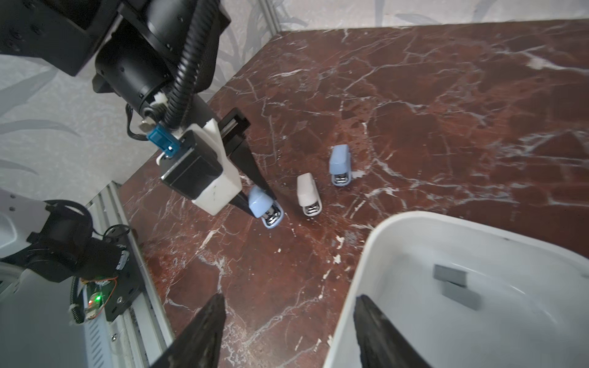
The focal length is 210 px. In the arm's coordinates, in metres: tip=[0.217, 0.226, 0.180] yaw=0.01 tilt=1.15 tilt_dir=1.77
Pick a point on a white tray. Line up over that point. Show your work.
White tray: at (367, 255)
Going straight down, the gripper lands at: (333, 325)
Offset right in the image ≈ 0.038 m
Offset up in the image ≈ 0.050 m
Image right, in the arm's axes = (cos(yaw), sin(yaw)) = (cos(0.01), sin(0.01)) = (1.000, 0.010)
Image up, in the arm's axes = (-sin(yaw), cos(yaw)) = (-0.010, 1.000)
Move = offset right × image right + offset up × image up = 0.038 × (1.000, 0.010) + 0.050 × (-0.010, 1.000) = (0.037, 0.050) m
New position = tip + move = (0.217, 0.226) + (0.037, 0.050) = (0.254, 0.276) m
Length of the move = √(0.037² + 0.050²) = 0.062 m
Lined up before the move (within 0.02 m)? 0.062 ≥ 0.02, so no
